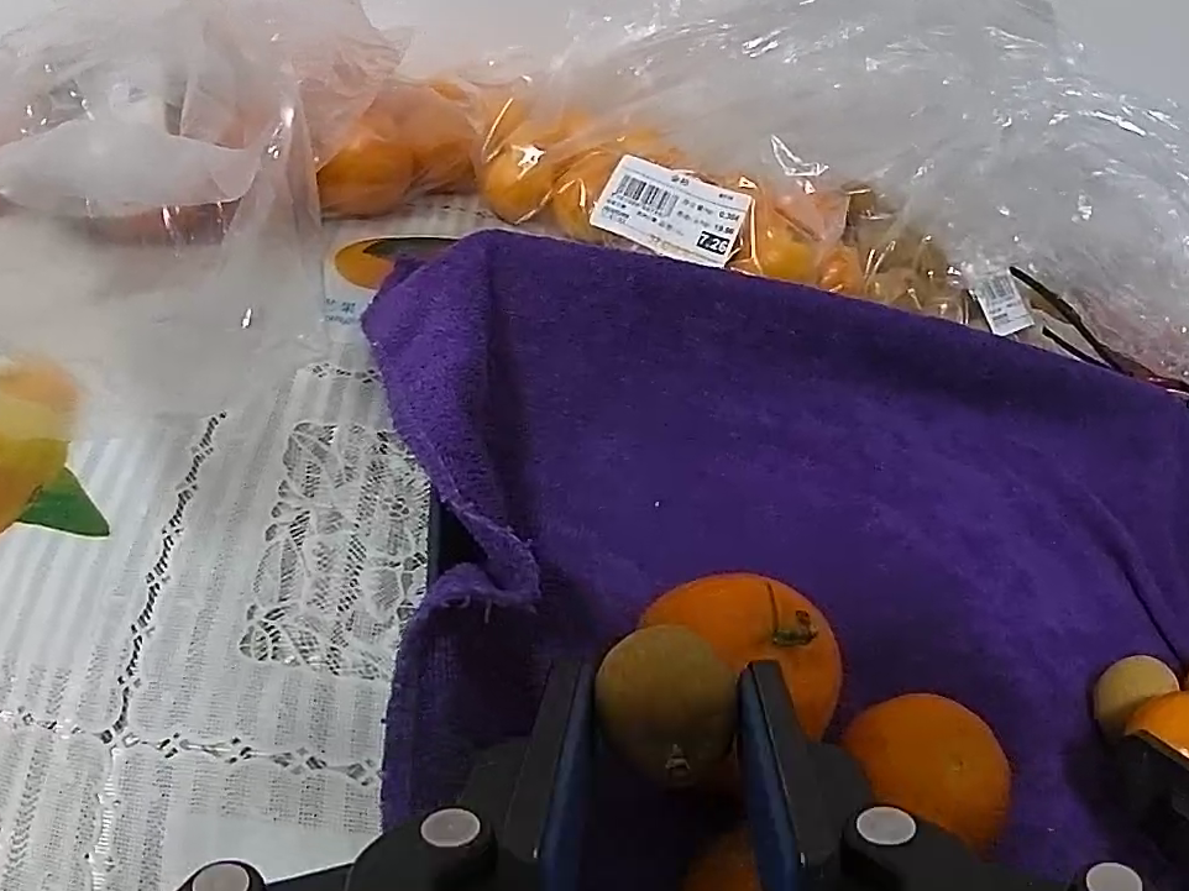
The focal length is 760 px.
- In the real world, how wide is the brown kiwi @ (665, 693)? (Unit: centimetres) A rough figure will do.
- approximately 2 centimetres
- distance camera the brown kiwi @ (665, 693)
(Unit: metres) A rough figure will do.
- approximately 0.11 metres
